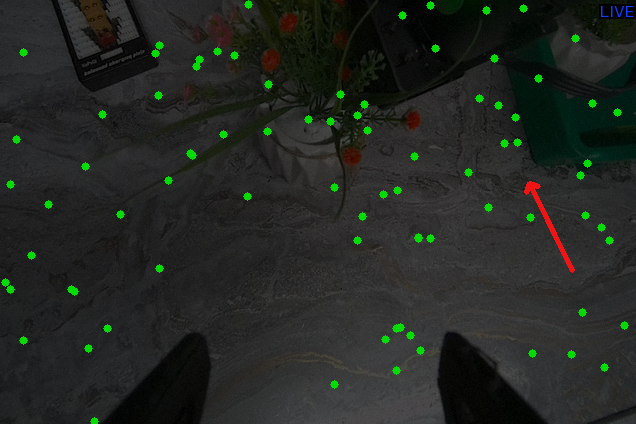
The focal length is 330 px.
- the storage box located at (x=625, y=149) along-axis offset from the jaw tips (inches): 7.6
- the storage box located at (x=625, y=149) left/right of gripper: right
